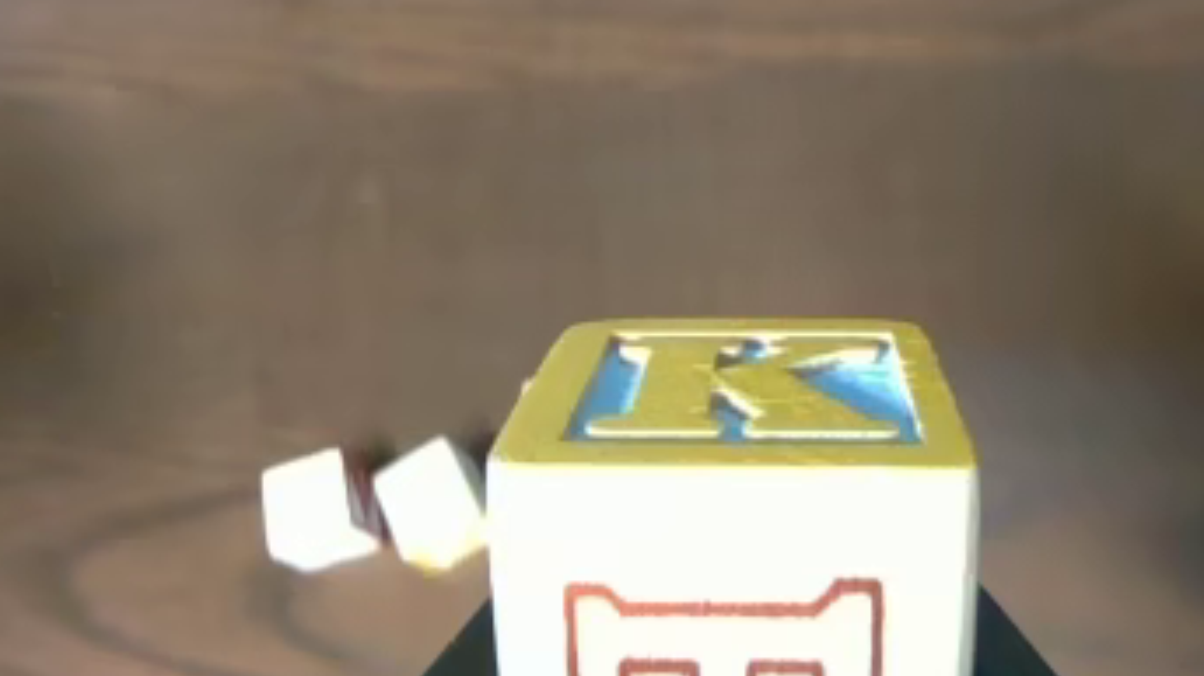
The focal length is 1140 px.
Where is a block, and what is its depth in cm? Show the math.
Pixel: (736, 481)
Edges: (495, 609), (971, 609)
Size in the image = 971 − 495 = 476 px
True size ≈ 3.1 cm
Distance = focal length × true size ÷ size in the image = 1140 × 3.1 ÷ 476 = 7.4 cm
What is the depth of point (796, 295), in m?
0.436
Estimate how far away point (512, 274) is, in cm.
46.2
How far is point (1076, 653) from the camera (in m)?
0.364
